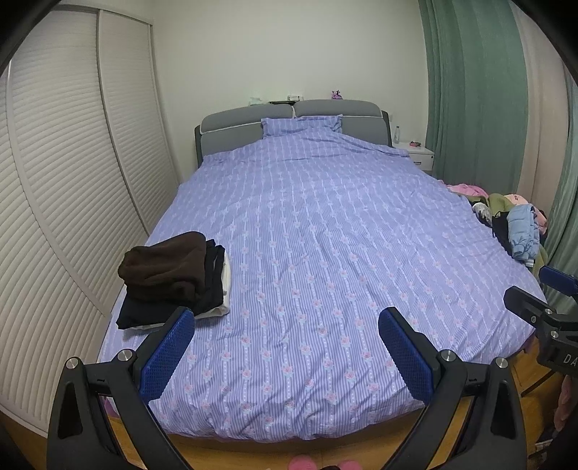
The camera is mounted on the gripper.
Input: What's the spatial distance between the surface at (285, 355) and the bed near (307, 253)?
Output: ~341 millimetres.
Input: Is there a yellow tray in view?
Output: No.
